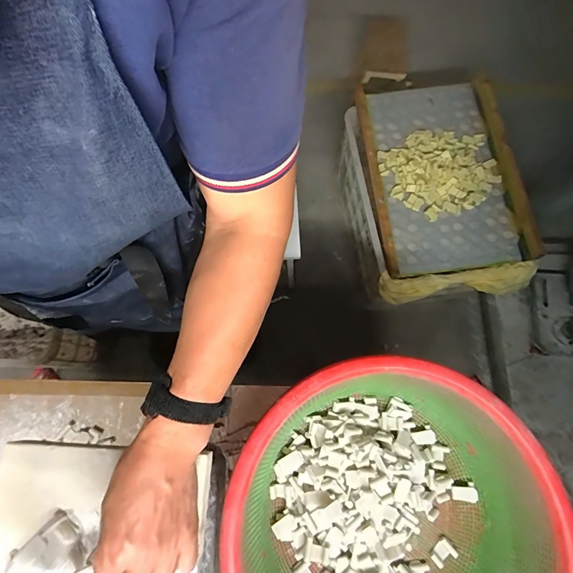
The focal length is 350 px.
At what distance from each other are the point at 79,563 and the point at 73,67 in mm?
409

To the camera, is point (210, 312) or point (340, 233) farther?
point (340, 233)

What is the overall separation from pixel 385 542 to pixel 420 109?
1.206 meters

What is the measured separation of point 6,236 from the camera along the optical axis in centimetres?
24.0

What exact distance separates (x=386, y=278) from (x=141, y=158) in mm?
839

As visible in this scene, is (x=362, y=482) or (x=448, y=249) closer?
(x=362, y=482)

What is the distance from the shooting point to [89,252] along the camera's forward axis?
0.825ft

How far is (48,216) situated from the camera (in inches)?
9.05

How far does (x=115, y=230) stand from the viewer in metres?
0.241

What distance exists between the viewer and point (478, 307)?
4.023 feet

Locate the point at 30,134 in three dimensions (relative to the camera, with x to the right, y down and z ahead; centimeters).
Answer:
(-13.1, -7.8, 18.0)

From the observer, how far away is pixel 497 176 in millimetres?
1010

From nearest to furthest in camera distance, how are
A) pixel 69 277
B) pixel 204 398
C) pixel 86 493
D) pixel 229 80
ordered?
pixel 229 80
pixel 69 277
pixel 204 398
pixel 86 493

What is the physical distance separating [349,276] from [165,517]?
1.096 metres

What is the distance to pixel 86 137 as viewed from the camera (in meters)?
0.181

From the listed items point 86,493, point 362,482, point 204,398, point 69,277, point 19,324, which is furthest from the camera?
point 19,324

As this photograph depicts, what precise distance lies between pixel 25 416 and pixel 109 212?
596 millimetres

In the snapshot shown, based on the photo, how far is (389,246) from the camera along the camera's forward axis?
96.2 centimetres

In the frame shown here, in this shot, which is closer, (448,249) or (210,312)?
(210,312)

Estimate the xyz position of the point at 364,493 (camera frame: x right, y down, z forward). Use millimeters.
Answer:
(119, 315, 533)

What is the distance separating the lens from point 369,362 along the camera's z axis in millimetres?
490

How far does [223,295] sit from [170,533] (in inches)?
8.00

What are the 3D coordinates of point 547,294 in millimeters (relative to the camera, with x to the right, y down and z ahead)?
(847, 26, 1139)
